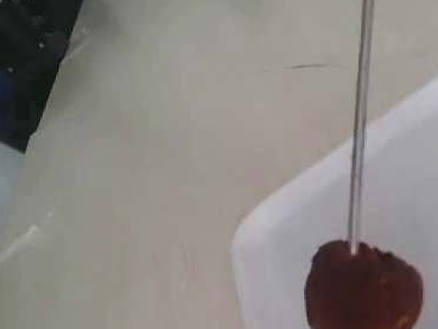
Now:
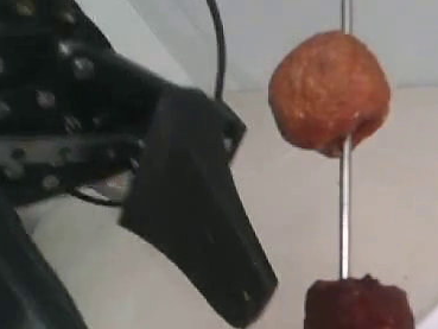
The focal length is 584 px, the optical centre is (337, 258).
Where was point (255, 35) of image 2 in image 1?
out of view
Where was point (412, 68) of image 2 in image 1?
out of view
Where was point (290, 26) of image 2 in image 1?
out of view
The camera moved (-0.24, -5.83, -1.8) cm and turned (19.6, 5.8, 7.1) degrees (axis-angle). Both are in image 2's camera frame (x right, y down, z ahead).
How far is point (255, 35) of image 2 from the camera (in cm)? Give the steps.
In image 1: out of view, so can't triangulate
Depth ≈ 101.6 cm
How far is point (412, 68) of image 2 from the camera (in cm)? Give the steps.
In image 1: out of view, so can't triangulate
Depth ≈ 70.6 cm
